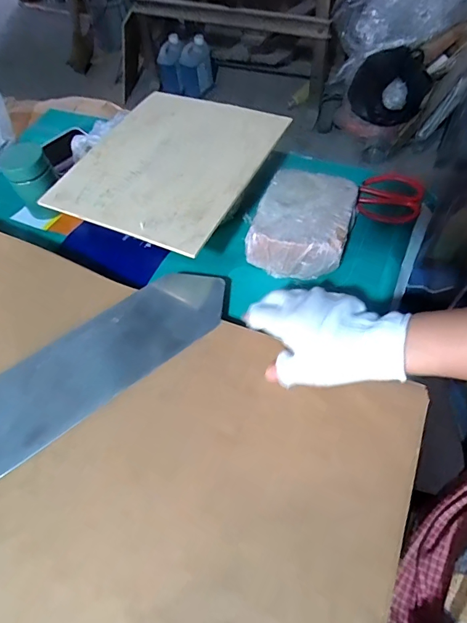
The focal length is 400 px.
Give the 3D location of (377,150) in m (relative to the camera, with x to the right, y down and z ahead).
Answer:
(0.620, -0.694, 1.731)

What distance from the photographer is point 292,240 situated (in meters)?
0.471

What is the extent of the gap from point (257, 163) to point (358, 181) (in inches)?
7.64

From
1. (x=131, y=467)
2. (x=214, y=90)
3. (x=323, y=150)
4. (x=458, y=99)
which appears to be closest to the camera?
(x=131, y=467)

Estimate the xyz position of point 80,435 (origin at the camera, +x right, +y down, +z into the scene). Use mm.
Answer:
(-145, 117, 379)

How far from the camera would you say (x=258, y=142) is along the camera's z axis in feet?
1.757

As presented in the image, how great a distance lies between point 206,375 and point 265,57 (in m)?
2.047

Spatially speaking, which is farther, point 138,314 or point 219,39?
point 219,39

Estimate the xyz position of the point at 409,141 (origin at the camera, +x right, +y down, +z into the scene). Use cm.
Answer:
(72.2, -69.7, 164.9)

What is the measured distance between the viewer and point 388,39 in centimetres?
166.5

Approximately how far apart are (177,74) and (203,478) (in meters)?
2.022

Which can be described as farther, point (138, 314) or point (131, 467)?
point (138, 314)

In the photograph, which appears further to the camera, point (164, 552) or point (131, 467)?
point (131, 467)

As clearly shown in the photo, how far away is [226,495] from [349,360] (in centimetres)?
15.9

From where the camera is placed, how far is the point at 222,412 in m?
0.395

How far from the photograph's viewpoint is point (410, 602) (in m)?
0.372

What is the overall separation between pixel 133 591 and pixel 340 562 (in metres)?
0.166

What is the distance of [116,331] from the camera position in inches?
17.30

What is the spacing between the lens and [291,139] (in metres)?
1.772

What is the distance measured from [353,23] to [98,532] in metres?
2.046

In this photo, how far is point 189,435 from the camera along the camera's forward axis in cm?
38.3

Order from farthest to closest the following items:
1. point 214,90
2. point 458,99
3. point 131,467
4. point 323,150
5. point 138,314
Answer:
point 214,90 > point 323,150 > point 458,99 > point 138,314 > point 131,467

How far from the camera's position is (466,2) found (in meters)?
1.588
